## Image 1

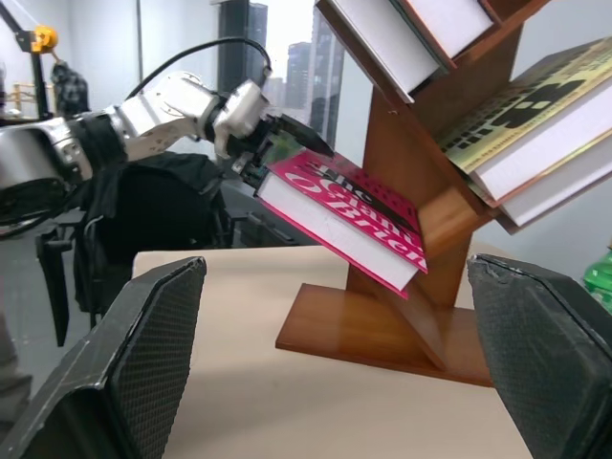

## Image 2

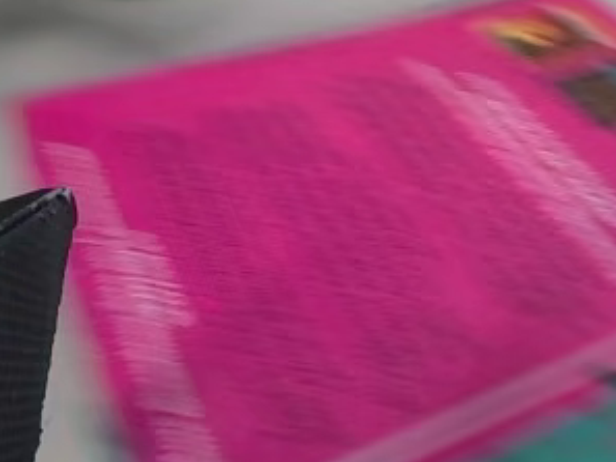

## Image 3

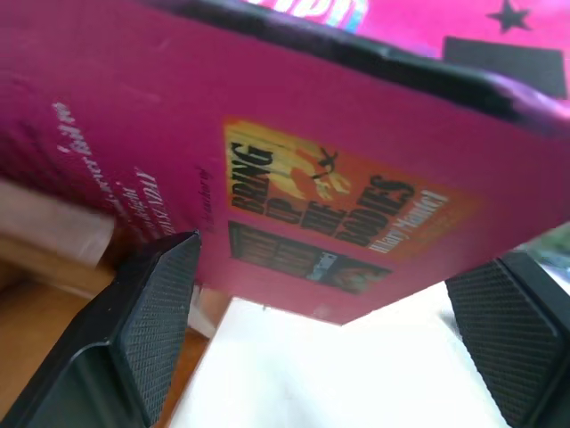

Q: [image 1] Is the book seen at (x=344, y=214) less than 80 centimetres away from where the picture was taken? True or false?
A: True.
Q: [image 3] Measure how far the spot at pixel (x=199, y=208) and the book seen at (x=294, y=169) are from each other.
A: Roughly 3.6 centimetres.
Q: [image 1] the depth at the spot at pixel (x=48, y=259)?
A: Looks like 97.3 centimetres.
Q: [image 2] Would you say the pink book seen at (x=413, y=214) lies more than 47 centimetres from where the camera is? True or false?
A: False.
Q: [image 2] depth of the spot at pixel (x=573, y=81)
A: The depth is 35.6 centimetres.
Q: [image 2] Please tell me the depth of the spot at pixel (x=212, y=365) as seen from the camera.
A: About 25.1 centimetres from the camera.
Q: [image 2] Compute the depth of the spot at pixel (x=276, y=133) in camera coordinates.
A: Roughly 32.2 centimetres from the viewpoint.
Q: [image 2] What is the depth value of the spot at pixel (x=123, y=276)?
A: Depth: 26.9 centimetres.
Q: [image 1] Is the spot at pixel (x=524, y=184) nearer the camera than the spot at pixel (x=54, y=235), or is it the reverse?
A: Closer: the spot at pixel (x=524, y=184)
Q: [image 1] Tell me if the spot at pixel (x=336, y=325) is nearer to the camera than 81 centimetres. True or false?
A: True.
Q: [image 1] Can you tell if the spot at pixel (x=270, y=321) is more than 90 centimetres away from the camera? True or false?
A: False.
